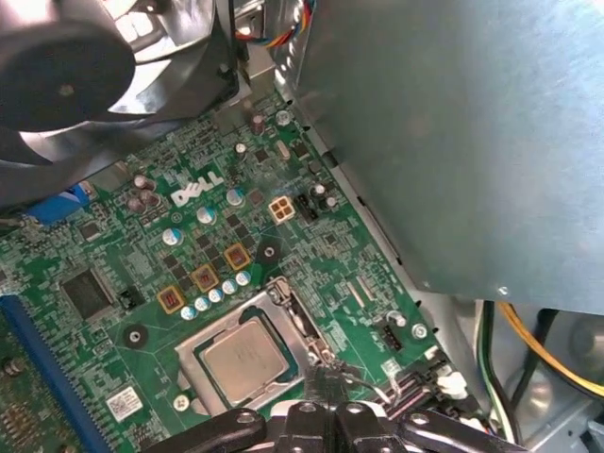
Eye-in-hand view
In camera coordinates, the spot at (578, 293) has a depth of 100 mm.
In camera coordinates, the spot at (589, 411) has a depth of 207 mm.
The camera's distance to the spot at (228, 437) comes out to 91 mm.
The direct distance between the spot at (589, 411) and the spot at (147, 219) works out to 261 mm.
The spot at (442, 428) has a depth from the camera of 95 mm.
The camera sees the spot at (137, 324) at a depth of 177 mm.
